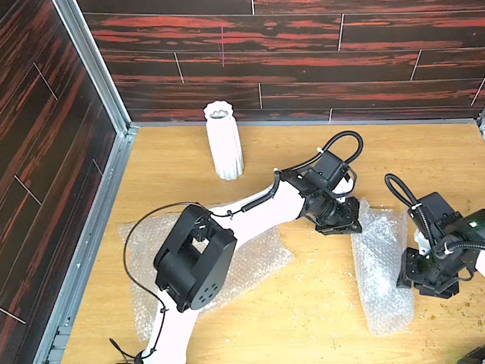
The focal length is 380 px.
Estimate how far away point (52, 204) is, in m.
0.90
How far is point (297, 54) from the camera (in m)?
1.06
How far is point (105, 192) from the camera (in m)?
1.10
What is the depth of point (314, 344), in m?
0.81
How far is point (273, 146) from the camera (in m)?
1.17
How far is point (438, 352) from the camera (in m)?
0.80
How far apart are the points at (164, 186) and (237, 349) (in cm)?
48.3
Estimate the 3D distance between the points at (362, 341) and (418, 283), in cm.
22.2
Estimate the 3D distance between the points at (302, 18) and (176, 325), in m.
0.74
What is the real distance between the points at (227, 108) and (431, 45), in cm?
57.6
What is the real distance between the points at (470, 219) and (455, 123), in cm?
74.6
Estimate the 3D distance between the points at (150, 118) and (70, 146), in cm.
32.8
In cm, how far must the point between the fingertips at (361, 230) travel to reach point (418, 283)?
21.2
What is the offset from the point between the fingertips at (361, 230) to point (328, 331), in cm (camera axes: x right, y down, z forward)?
-8.1, 21.3, -4.8
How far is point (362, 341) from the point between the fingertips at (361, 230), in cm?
23.5
